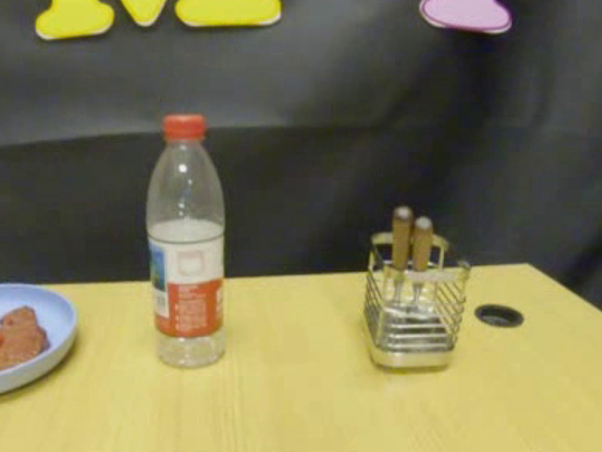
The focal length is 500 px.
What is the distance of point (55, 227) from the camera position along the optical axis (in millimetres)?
675

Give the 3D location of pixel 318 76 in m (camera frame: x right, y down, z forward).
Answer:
(0.030, -0.255, 0.717)

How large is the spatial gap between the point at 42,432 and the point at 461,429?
1.008 feet

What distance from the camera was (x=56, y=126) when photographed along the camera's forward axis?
64.6 centimetres

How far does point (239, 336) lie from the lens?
1.584ft

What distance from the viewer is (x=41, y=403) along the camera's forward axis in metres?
0.328

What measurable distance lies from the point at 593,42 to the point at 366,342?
0.766m

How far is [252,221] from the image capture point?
0.748 meters

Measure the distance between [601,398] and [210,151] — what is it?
0.606 metres

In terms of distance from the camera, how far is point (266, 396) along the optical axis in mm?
371

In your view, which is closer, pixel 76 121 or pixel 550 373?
pixel 550 373

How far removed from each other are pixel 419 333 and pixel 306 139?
42.0 cm

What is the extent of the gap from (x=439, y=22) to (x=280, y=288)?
538 millimetres

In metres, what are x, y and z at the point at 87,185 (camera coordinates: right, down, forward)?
(-0.305, -0.073, 0.677)

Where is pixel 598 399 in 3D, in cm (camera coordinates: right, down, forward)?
(26.9, 16.5, 35.9)

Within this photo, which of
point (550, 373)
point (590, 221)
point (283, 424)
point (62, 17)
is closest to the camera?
point (283, 424)

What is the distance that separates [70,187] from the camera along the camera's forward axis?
0.670m

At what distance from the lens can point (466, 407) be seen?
14.14 inches

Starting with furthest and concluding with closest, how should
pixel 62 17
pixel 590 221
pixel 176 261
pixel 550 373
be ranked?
pixel 590 221 > pixel 62 17 > pixel 550 373 > pixel 176 261

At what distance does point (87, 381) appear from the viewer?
370 mm

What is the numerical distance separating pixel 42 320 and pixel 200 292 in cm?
19.2

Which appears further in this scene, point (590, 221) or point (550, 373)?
point (590, 221)
